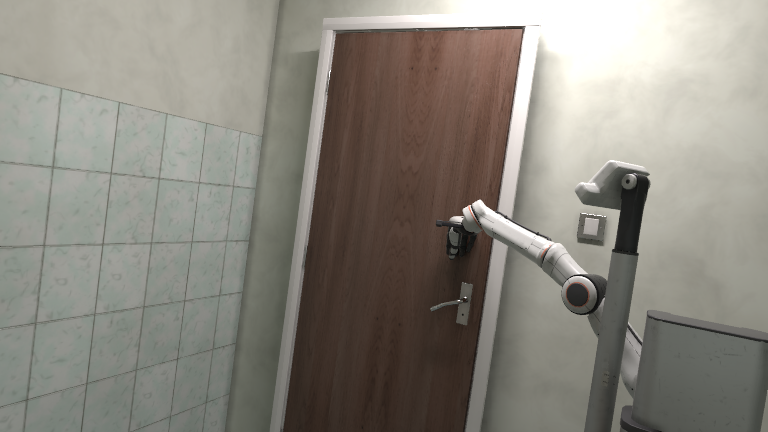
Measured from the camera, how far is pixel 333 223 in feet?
7.104

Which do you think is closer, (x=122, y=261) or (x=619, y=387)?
(x=619, y=387)

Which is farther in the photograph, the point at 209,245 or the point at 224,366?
the point at 224,366

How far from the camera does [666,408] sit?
0.939 meters

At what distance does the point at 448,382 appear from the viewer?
1.915 meters

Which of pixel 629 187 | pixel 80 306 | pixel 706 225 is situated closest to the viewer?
pixel 629 187

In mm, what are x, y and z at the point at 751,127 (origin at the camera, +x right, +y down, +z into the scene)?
(1130, -272, 1613)

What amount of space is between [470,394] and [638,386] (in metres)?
0.981

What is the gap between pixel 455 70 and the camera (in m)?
1.934

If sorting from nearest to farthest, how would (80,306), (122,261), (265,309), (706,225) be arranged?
(706,225) < (80,306) < (122,261) < (265,309)

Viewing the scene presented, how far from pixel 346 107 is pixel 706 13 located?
1291 mm

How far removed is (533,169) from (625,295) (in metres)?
0.882

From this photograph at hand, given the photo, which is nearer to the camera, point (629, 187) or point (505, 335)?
point (629, 187)

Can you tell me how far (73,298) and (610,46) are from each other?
201.7 cm

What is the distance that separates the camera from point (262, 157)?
2.479m

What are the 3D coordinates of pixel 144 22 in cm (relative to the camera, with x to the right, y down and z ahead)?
(-84.8, -68.5, 185.7)

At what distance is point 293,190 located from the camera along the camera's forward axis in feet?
7.851

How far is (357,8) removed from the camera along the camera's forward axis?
2.262 metres

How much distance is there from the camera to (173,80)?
1.999 meters

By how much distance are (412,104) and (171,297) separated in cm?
124.3

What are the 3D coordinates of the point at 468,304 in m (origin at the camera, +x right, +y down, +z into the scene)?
(0.303, 0.317, 1.882)

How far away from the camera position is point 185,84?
2.051 metres

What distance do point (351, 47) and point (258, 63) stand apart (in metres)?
0.503
